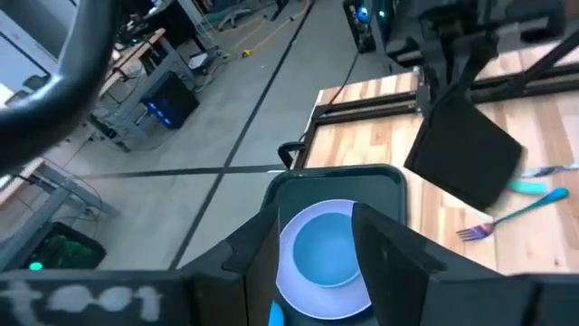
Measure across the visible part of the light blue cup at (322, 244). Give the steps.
Actual size ≈ 13.6 cm
Edges: (318, 216), (330, 287)
Size in the image = √((330 - 318)² + (287 - 216)²) = 72 px
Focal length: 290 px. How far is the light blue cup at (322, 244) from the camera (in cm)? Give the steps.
Distance = focal length × actual size / size in the image = 290 × 13.6 / 72 = 54.8 cm
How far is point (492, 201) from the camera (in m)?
0.365
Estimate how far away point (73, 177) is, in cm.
375.4
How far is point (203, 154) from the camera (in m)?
2.714
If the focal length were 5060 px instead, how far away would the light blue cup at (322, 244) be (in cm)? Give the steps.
Distance = focal length × actual size / size in the image = 5060 × 13.6 / 72 = 955.8 cm
